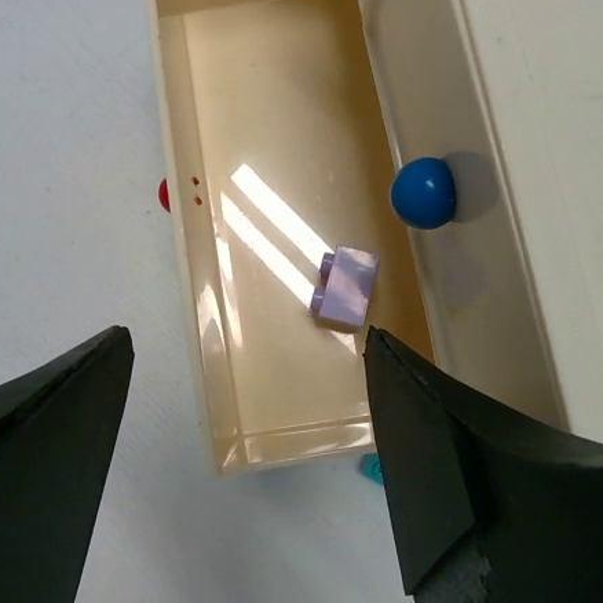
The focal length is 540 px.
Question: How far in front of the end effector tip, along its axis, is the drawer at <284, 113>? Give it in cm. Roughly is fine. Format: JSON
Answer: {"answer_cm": 15}

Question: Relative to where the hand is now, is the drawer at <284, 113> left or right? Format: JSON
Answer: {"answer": "right"}

